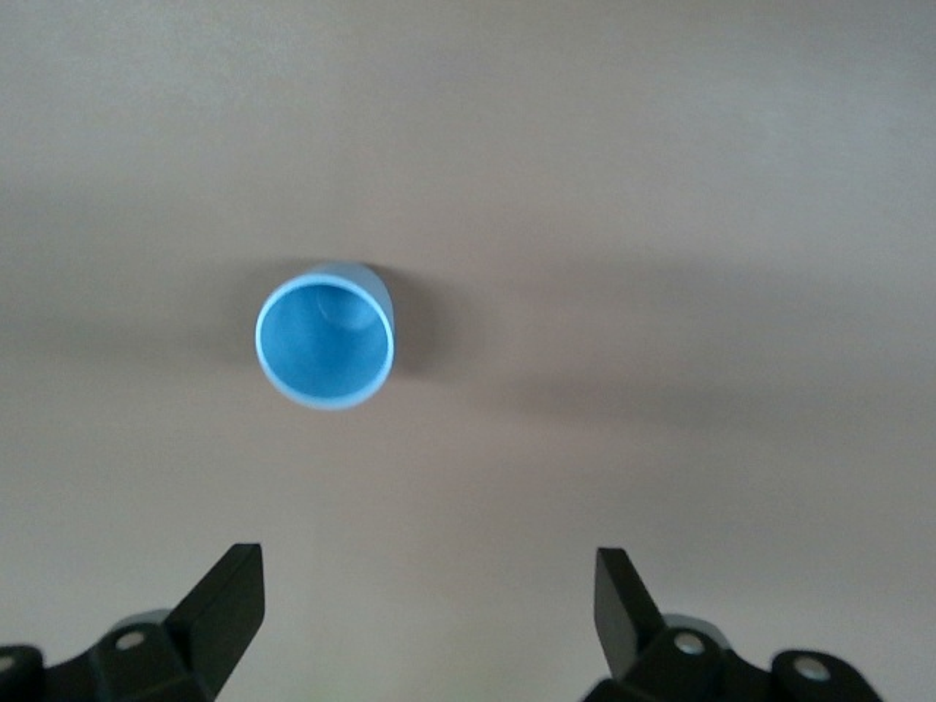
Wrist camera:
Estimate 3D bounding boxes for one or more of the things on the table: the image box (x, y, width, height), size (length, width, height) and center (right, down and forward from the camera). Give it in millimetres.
- blue plastic cup: [256, 262, 139, 148], [82, 78, 102], [-84, -22, 373] mm

